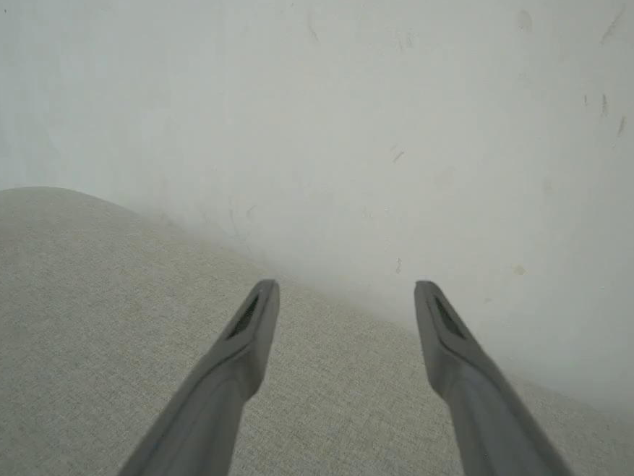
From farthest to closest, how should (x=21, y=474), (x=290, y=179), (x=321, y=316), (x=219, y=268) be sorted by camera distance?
1. (x=290, y=179)
2. (x=219, y=268)
3. (x=321, y=316)
4. (x=21, y=474)

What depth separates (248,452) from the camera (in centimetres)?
19.1

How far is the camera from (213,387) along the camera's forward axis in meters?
0.074

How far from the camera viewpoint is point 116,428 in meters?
0.197

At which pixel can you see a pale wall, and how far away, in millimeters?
[392, 129], 351 millimeters

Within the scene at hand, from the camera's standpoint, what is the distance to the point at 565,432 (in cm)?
22.4

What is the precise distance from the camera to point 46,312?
27.6cm

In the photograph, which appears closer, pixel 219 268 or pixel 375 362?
pixel 375 362

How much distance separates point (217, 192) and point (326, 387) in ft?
1.210

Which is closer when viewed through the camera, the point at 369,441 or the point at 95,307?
the point at 369,441

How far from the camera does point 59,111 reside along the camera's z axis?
2.228ft

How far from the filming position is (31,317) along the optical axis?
0.882ft

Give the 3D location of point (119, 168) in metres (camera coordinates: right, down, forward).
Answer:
(-0.343, -0.121, 0.647)

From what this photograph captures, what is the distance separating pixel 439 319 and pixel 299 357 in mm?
190

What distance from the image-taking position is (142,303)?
297mm

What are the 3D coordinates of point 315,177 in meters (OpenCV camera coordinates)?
(-0.002, -0.071, 0.425)

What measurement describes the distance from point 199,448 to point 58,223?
44.6cm

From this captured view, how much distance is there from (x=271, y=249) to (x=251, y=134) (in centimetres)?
16.0
